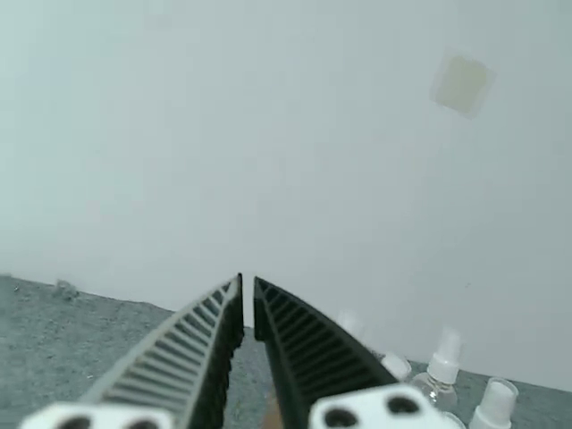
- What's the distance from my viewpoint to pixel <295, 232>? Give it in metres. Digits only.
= 0.554
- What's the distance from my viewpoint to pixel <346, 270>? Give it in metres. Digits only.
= 0.582
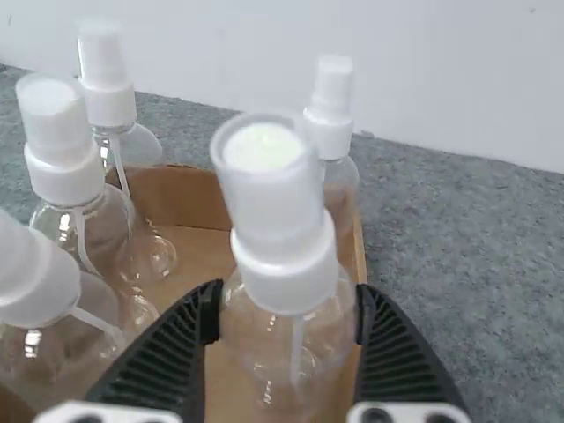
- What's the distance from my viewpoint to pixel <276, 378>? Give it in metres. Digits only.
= 0.123
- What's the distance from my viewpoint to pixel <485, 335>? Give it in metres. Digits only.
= 0.292
